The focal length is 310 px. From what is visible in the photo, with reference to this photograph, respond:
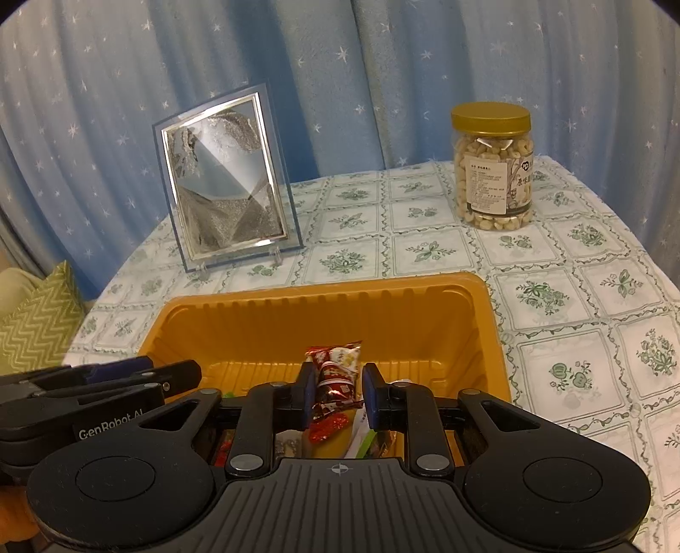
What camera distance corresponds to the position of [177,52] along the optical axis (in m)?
0.440

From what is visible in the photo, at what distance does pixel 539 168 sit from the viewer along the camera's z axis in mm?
438

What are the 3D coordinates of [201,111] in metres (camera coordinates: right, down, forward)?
(-0.175, -0.233, 0.330)

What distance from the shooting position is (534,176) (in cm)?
41.7

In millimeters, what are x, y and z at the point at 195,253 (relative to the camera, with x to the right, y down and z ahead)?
(-194, -55, 399)

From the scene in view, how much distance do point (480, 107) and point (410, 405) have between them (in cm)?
35.9

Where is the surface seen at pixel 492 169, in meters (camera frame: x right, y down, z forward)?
(0.165, -0.135, 0.295)

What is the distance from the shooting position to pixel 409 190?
1.517 feet

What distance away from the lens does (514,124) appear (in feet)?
0.857

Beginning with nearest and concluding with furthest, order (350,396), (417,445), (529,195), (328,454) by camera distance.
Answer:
(417,445), (350,396), (328,454), (529,195)

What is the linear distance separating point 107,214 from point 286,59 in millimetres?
635

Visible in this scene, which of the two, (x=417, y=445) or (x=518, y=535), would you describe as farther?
(x=417, y=445)

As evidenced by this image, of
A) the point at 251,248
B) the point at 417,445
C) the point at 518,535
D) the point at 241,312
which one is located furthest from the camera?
the point at 251,248

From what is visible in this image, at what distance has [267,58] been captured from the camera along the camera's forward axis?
479 millimetres

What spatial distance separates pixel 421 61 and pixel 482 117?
0.322 metres

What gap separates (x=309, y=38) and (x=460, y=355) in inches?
20.33

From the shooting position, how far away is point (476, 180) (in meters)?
0.315

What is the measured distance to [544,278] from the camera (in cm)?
27.0

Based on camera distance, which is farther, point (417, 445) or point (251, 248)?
point (251, 248)

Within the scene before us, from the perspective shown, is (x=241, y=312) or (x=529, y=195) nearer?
(x=241, y=312)

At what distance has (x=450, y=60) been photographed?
1.493ft

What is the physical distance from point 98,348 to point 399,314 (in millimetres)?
407

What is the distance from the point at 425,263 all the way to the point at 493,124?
170 millimetres
